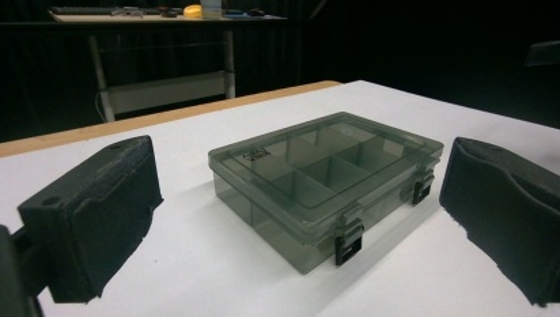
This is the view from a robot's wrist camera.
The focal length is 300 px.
How much distance separates the camera from point (510, 181)? Give it in cm. Answer: 7.0 cm
Depth ordering question: point (494, 206) in front of point (277, 278) relative to the camera? Answer yes or no. Answer: Yes
Depth reading at point (303, 260)? Give it in cm. Answer: 20.6 cm
Order point (441, 166) and point (79, 85) by distance to the camera: which is closest? Answer: Point (441, 166)
Depth reading at point (65, 154)? Give it in cm. Answer: 35.1 cm
From point (79, 85), how far is point (441, 166)? Give it in cm. Answer: 172.0 cm
distance from point (65, 154) to point (494, 206)? Give it in cm. Answer: 41.7 cm
